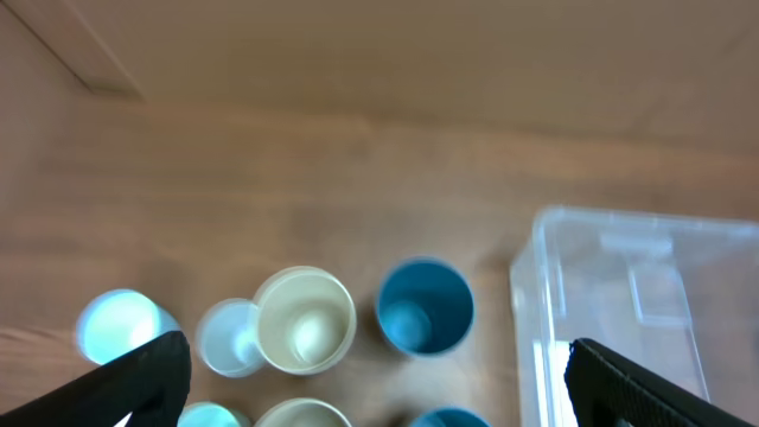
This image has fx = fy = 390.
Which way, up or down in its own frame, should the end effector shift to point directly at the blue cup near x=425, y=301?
down
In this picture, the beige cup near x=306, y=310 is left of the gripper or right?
left
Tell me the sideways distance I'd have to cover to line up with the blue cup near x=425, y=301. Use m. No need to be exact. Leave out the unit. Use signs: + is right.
0.05
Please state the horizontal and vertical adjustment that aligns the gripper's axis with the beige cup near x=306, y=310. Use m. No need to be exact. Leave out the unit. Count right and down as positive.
-0.09, 0.23
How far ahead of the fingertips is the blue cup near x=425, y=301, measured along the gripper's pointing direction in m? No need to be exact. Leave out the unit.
0.31
